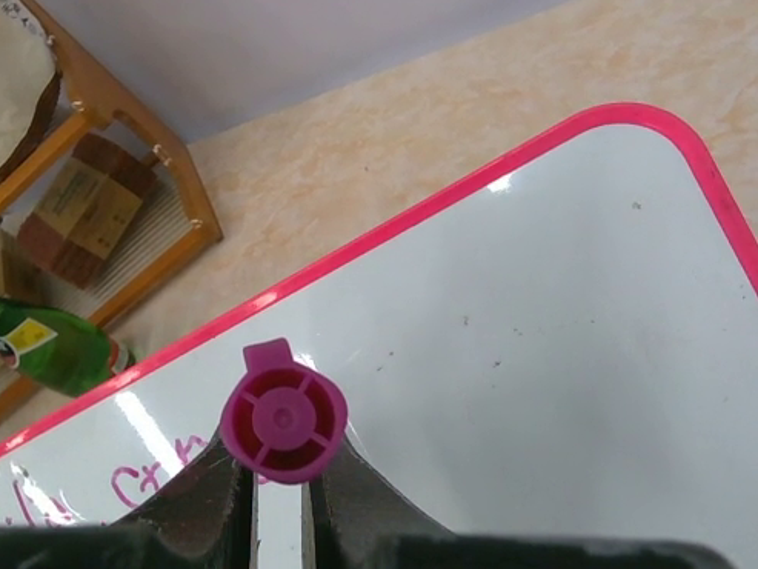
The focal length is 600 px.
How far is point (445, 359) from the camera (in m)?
0.197
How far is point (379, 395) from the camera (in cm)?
20.5
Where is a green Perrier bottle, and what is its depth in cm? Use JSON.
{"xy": [51, 345], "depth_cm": 49.8}
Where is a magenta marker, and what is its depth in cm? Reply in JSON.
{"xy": [283, 415], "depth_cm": 9.5}
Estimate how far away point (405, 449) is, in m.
0.205
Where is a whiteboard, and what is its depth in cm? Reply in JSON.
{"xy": [557, 345], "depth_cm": 18.5}
